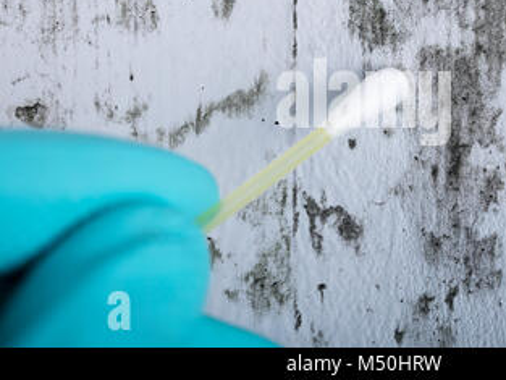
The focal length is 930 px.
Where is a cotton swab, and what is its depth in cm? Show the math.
Location: (337, 125)
Edges: (199, 225), (406, 75)
Span in pixels = sqrt((406 - 199)**2 + (225 - 75)**2) = 256 px
Actual span ~ 3.5 cm
Depth = focal length * actual span / span in pixels = 930 * 3.5 / 256 = 12.7 cm
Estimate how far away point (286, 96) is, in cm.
12.9
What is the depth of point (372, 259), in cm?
13.0
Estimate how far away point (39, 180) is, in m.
0.091
